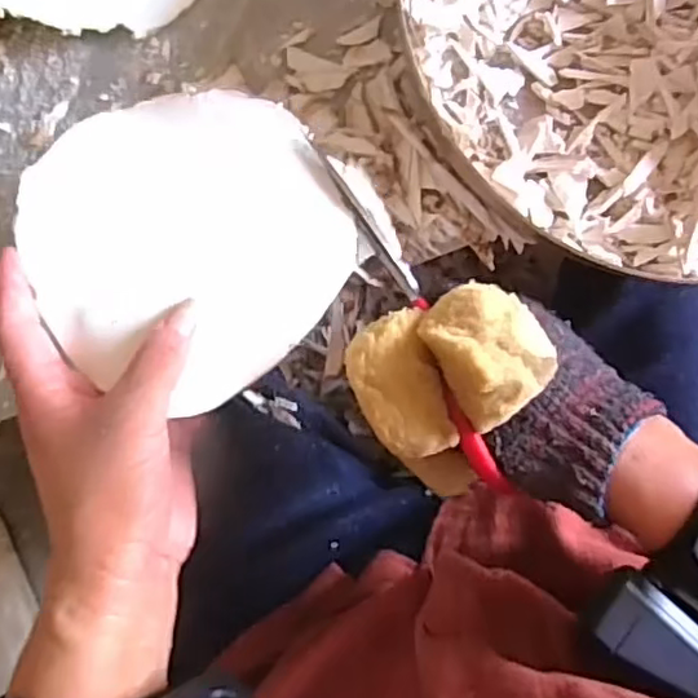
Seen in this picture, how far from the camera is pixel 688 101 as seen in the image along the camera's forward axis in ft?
1.144

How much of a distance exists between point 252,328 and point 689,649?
22.0 cm

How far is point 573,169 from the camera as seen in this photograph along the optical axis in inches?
13.98

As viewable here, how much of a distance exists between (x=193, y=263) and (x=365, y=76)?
0.140 metres

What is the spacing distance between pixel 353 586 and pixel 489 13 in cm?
30.9

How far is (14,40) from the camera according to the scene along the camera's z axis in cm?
42.3

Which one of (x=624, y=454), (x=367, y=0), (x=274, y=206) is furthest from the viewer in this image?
(x=367, y=0)

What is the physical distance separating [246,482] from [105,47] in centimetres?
27.2

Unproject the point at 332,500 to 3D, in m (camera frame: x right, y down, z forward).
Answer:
(-0.008, 0.089, 0.469)

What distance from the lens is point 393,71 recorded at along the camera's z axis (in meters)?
0.387

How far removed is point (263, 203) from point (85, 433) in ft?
0.410

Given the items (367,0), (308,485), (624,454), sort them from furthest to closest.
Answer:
(308,485)
(367,0)
(624,454)

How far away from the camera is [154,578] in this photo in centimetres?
32.0

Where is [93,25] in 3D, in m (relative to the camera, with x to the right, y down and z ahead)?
(-0.141, -0.180, 0.403)

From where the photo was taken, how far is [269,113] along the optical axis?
13.83 inches

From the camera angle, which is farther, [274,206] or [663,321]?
[663,321]

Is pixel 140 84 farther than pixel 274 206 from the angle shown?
Yes

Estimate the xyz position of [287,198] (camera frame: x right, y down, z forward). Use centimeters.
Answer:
(-2.9, -7.3, 35.0)

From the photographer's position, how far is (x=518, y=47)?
0.363m

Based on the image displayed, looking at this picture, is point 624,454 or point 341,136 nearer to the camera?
point 624,454

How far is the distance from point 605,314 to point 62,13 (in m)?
0.357

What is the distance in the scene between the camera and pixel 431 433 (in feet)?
1.001

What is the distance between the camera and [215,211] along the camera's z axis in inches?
13.90
